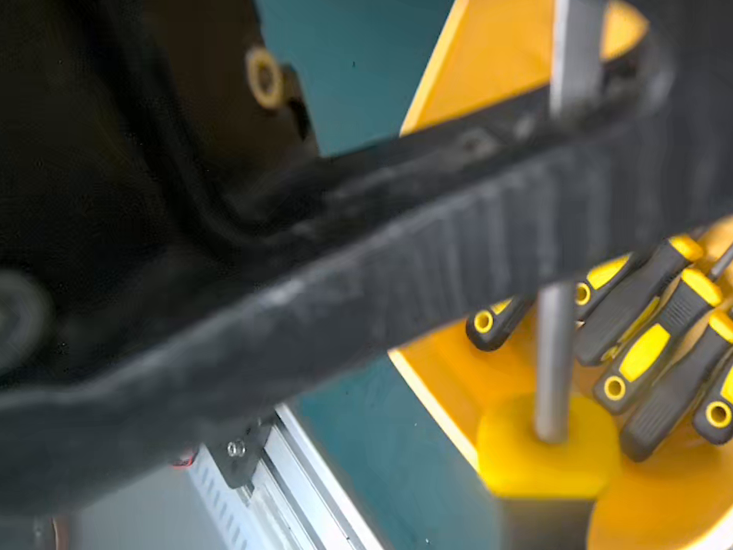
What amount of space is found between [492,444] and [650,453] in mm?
127

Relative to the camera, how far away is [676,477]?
6.16 inches

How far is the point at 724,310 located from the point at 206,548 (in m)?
0.41

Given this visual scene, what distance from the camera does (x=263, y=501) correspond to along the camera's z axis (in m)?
0.37

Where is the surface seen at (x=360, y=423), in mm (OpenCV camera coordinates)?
(-1, 81, 311)

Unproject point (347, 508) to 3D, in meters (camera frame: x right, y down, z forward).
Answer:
(-0.009, 0.128, 0.313)

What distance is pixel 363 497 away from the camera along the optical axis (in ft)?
1.00

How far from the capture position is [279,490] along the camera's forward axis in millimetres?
365

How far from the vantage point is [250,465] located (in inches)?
14.97

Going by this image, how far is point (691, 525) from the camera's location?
13.2 centimetres

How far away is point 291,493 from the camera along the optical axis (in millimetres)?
354

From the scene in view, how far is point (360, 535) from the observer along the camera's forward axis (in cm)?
30.4

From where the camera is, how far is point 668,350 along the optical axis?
0.17m

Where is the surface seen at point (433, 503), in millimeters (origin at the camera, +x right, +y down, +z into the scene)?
(36, 112, 266)
